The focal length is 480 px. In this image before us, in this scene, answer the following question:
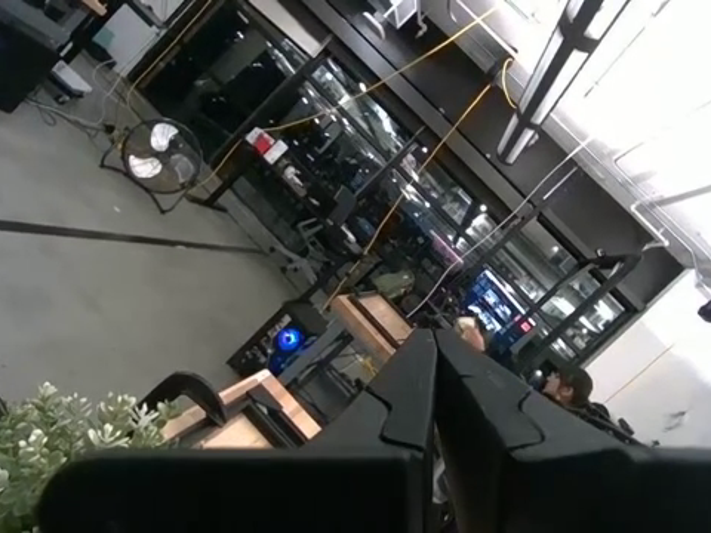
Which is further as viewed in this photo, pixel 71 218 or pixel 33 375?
pixel 71 218

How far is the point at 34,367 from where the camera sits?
1944 mm

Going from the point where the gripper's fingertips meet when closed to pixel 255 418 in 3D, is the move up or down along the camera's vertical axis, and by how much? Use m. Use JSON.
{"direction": "down", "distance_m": 0.238}

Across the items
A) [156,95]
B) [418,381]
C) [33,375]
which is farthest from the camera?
[156,95]

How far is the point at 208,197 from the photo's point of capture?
15.935ft

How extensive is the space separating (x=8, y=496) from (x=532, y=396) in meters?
0.272

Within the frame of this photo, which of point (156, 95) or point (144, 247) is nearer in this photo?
point (144, 247)

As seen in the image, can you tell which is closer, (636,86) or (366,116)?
(636,86)

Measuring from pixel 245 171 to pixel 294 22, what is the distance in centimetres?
148.0

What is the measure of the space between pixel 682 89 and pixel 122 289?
3.382 metres

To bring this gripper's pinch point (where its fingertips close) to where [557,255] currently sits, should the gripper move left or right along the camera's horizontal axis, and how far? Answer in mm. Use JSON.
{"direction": "right", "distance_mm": 1707}

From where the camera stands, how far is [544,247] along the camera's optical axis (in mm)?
4004

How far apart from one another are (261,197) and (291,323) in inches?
85.27

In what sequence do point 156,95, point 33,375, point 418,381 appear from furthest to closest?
1. point 156,95
2. point 33,375
3. point 418,381

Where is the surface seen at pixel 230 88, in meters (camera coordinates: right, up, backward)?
(-1.201, 1.725, -4.739)

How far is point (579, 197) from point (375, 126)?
1.923 meters

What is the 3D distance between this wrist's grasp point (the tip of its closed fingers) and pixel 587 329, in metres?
4.367

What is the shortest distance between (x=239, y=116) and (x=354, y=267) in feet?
6.073

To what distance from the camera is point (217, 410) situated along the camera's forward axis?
72.2 cm

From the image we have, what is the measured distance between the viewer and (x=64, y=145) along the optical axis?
3.803 meters

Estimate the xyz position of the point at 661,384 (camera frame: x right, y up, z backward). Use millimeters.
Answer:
(2410, -930, -3575)

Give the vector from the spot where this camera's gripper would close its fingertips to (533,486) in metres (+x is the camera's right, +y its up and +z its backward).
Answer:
(0.000, -0.003, 0.060)

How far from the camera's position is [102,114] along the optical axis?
4.566 m

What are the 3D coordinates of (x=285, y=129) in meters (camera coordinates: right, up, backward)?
(-0.656, 1.292, -4.596)

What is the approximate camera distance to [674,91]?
2639mm

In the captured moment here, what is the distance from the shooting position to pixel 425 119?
4250mm

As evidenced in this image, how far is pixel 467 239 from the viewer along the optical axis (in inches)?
164.67
